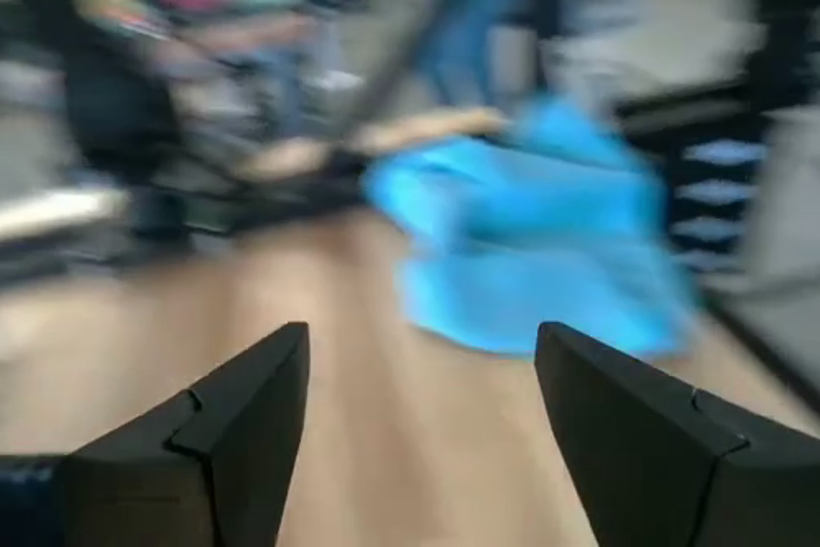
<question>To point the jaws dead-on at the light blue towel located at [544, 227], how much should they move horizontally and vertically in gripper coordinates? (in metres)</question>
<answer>0.103 meters right; 0.054 meters down</answer>
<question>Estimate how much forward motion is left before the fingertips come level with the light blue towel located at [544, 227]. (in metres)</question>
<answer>roughly 0.266 meters</answer>
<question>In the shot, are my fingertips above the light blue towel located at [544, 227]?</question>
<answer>no</answer>
